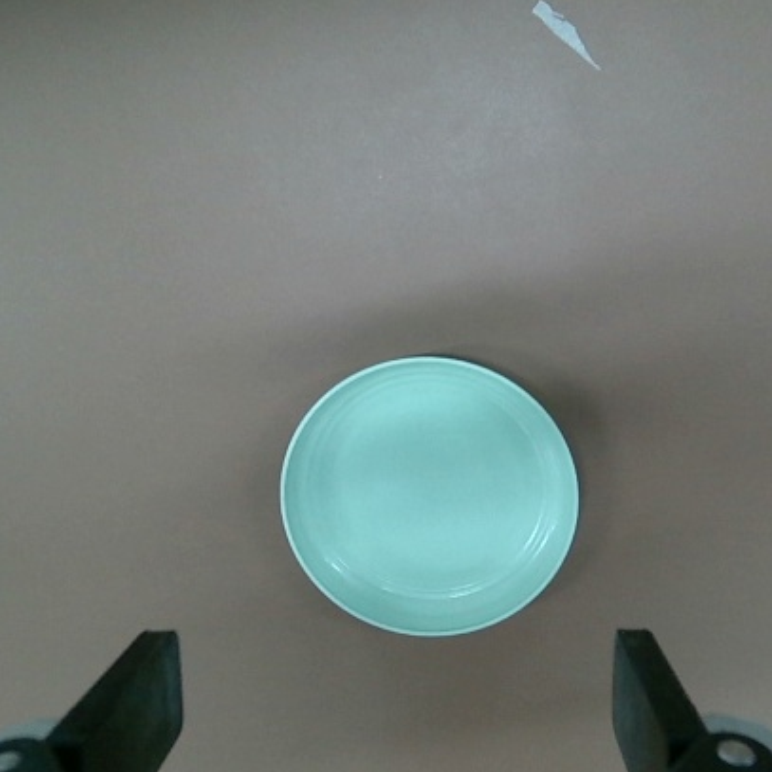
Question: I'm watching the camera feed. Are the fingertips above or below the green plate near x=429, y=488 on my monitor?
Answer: below

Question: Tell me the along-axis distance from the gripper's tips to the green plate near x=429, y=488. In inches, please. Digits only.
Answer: 13.2

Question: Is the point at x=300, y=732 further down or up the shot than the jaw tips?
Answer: down

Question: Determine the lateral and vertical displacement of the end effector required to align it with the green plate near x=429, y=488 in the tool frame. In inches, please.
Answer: 0.1 left, 1.9 down

